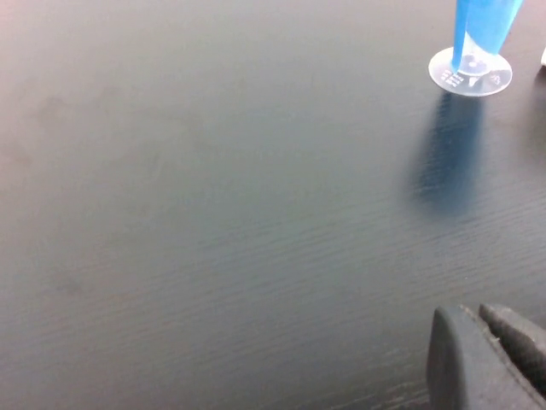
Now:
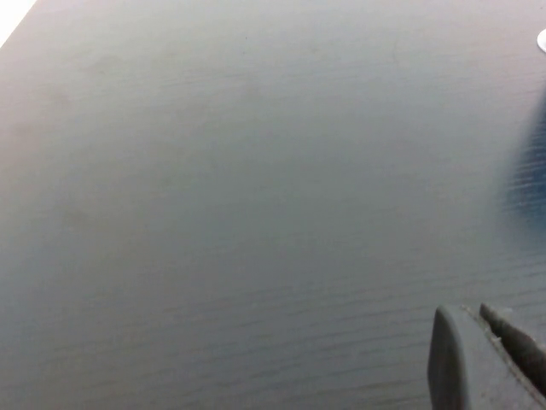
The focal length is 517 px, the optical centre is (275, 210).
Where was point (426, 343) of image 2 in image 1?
[360, 384]
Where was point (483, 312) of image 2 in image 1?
on the gripper
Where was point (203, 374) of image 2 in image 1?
out of view
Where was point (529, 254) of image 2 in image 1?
[425, 301]
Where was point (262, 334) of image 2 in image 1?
[248, 391]
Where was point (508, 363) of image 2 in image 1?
on the gripper
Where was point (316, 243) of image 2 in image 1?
[276, 306]
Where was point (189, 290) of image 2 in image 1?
[188, 360]
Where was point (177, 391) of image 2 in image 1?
out of view
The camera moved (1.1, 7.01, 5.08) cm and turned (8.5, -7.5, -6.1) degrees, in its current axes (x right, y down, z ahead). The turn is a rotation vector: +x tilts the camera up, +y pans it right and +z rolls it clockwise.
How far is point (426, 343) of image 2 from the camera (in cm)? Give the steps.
Match in image 1: (360, 384)
Lens distortion: small
Without the rotation = (360, 384) rotated by (-8.5, 7.5, 6.1) degrees = (414, 494)
Parallax in y = 494 - 343 = 151 px
Pixels from centre = 494 - 210 = 284 px
Depth = (focal length * move down - pixels from centre * move ahead) / parallax = (517 * 7.01 - 284 * 5.08) / 151 = (3624.17 - 1442.72) / 151 = 2181.45 / 151 = 14.4 cm
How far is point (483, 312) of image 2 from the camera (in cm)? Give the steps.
Match in image 1: it moves with the camera, so can't triangulate
Depth by eye: about 11.0 cm
